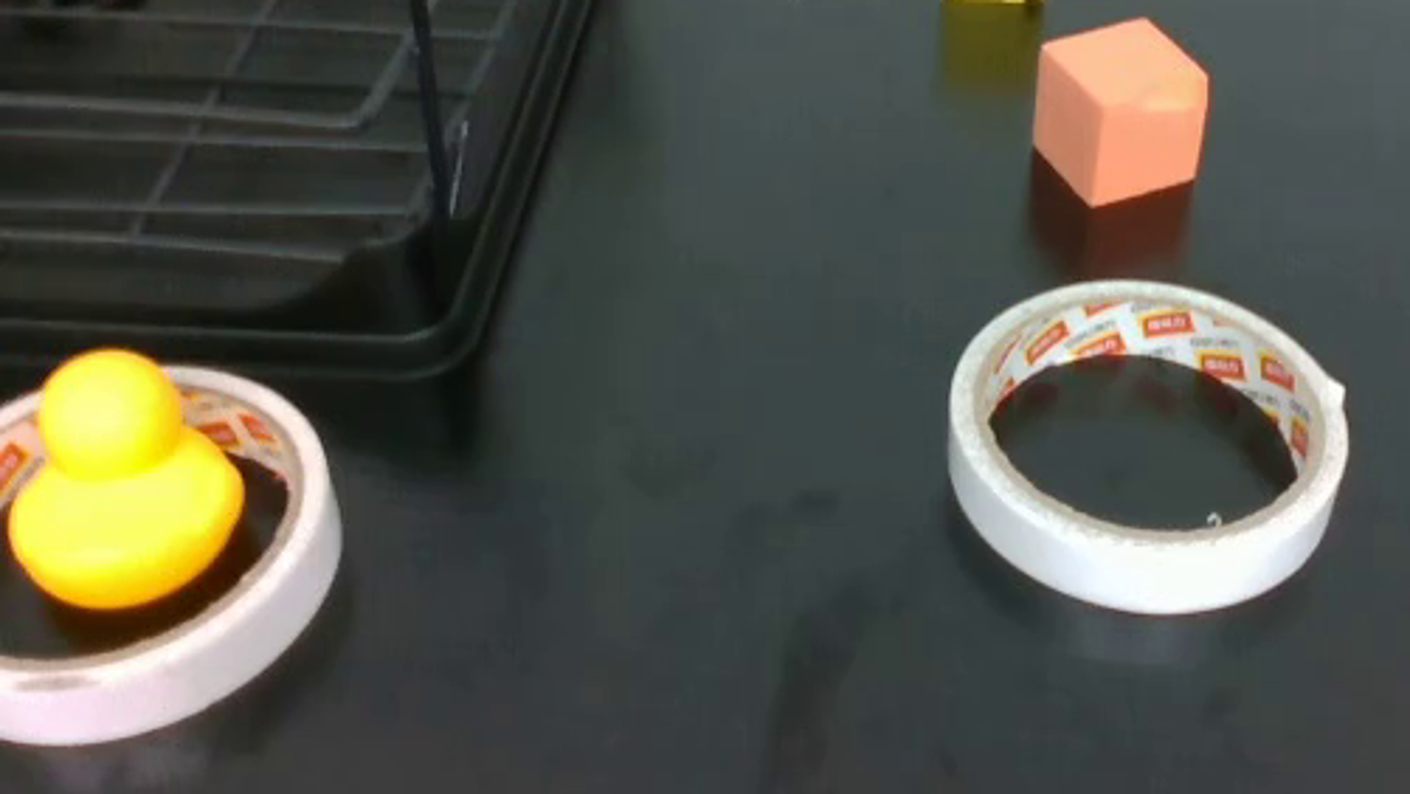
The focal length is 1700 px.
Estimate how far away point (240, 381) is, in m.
0.401
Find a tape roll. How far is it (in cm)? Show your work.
Location: (1099, 561)
Endpoints: (949, 447), (1346, 447)
Size in the image = 1346 − 949 = 397 px
Physical size ≈ 9.2 cm
Depth = focal length × physical size / size in the image = 1700 × 9.2 / 397 = 39.4 cm
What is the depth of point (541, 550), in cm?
39.1
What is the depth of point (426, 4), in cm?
40.7
